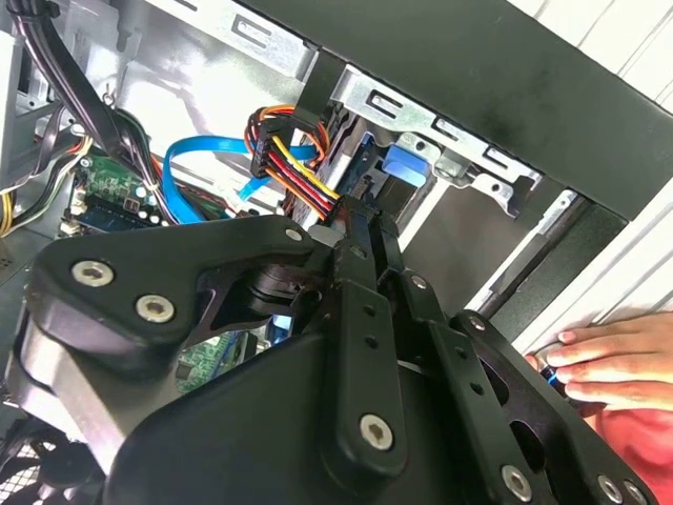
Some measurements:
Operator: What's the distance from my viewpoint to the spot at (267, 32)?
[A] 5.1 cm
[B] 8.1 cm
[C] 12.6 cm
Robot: [C] 12.6 cm
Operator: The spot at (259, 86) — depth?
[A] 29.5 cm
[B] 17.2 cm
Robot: [A] 29.5 cm
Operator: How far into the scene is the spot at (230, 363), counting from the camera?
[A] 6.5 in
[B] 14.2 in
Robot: [B] 14.2 in
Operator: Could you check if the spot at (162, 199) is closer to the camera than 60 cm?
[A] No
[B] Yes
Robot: [B] Yes
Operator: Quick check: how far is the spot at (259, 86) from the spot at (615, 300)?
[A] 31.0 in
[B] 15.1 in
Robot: [B] 15.1 in
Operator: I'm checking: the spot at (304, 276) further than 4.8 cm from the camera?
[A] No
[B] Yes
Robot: [B] Yes
